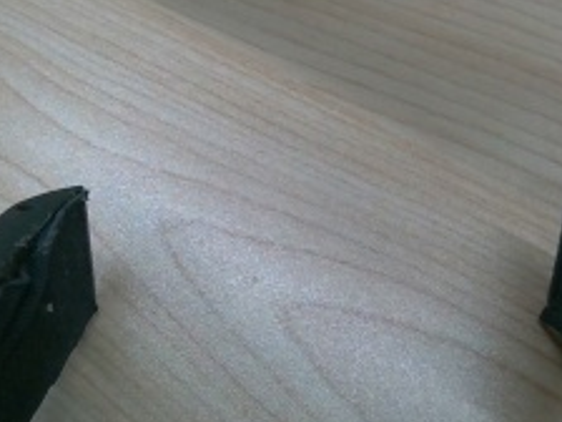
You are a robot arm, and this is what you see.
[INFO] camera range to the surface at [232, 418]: 9.2 cm.
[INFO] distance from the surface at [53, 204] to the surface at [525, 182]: 8.9 cm.
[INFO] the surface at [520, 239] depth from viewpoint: 10.6 cm.
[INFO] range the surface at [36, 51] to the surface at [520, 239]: 11.4 cm.
